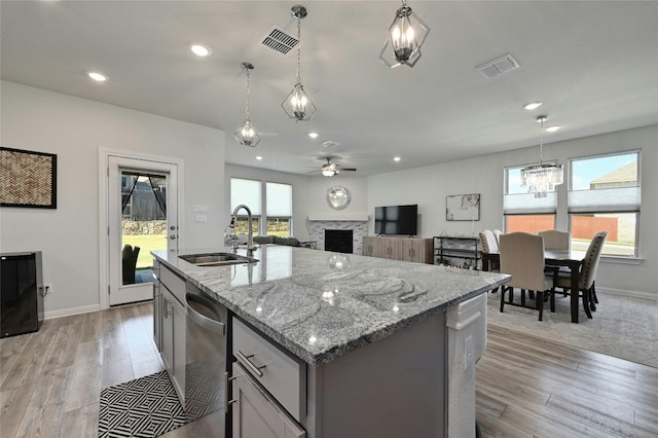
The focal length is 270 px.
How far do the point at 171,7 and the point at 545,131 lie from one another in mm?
5201

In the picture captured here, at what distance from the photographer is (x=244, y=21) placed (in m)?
1.99

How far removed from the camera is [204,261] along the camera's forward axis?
2.16 metres

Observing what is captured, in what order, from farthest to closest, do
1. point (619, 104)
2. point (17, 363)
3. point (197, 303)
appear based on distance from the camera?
point (619, 104)
point (17, 363)
point (197, 303)

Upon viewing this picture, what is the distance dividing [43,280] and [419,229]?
704 centimetres

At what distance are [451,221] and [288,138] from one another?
437 cm

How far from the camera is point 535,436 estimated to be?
4.87ft

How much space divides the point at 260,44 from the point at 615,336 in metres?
4.40

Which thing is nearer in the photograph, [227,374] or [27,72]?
[227,374]

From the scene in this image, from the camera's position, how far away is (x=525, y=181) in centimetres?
391

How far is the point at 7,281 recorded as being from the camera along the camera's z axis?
2.65 meters

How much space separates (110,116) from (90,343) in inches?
107

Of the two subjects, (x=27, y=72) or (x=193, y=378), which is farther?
(x=27, y=72)

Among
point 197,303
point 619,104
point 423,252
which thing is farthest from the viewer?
point 423,252

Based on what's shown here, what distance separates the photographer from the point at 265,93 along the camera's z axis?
3.12 metres

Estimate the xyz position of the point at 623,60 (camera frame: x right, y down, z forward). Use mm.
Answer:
(2669, -1439, 2430)

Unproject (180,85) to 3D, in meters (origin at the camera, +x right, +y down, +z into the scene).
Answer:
(-1.64, -1.47, 2.95)

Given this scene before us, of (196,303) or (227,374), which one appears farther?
(196,303)

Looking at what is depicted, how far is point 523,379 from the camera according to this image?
2006 mm

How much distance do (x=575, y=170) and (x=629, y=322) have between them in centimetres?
287

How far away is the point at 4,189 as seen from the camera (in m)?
2.87

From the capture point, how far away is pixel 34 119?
3025 millimetres

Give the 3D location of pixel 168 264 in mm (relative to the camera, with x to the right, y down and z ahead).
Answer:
(-1011, 288, 1686)
